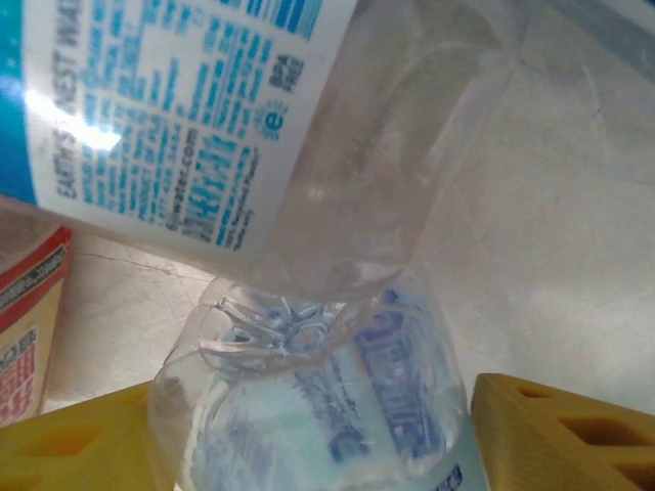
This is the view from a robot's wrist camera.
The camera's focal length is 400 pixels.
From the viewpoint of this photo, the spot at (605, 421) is 6.9 cm away.
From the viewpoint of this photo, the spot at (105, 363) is 13.1 cm away.
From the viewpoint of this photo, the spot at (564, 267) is 10.6 cm away.
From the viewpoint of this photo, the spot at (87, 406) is 7.5 cm away.
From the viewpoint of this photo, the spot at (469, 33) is 7.9 cm away.
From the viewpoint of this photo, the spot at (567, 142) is 9.1 cm away.
